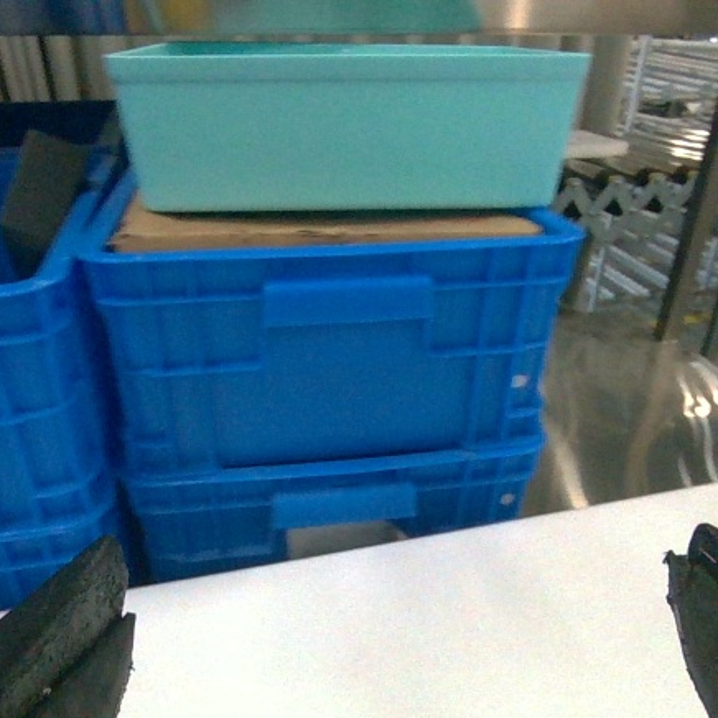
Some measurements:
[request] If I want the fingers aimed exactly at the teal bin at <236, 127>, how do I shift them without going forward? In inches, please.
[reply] 3.2 in to the left, 0.3 in up.
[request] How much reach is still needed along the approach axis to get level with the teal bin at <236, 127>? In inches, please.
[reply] 15.7 in.
